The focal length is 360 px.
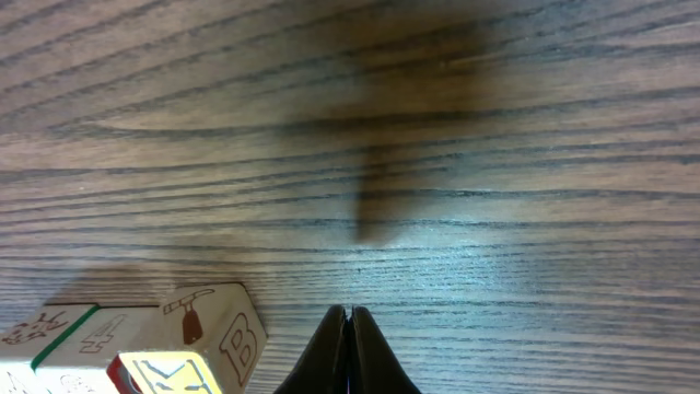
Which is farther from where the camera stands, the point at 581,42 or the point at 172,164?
the point at 172,164

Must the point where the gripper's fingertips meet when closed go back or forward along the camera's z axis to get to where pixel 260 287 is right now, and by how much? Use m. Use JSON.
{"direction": "forward", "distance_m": 0.032}

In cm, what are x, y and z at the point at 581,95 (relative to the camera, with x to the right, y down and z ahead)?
(5.5, -2.3, 8.3)

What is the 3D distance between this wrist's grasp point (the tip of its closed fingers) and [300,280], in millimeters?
32

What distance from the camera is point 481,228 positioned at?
102 mm

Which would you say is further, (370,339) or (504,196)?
(504,196)

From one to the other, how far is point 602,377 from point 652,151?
0.263ft

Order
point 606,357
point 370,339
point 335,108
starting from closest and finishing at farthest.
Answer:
point 370,339 → point 335,108 → point 606,357

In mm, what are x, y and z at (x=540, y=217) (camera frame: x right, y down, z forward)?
(54, 6, 98)

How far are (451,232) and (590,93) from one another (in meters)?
0.05

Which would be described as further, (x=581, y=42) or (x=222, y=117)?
(x=222, y=117)

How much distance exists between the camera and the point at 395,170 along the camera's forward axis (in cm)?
9.9

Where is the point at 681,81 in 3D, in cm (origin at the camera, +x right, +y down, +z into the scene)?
(7.4, -2.5, 7.8)

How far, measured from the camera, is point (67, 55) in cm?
10.0

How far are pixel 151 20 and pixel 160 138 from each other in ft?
0.11

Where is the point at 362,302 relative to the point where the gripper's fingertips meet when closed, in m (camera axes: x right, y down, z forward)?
(0.006, 0.002, 0.027)

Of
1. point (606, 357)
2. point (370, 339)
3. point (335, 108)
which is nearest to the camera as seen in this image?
point (370, 339)

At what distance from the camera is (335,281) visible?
120 millimetres

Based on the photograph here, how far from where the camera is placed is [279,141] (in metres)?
0.10

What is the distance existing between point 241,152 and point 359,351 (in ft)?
0.21

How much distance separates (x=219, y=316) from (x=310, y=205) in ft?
0.16

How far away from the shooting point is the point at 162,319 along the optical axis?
118 mm

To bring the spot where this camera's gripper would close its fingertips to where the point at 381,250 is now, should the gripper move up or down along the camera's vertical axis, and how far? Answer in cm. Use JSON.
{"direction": "up", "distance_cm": 1.8}

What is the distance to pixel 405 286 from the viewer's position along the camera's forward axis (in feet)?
0.38

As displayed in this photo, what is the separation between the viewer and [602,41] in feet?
0.25

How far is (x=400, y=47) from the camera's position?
0.09m
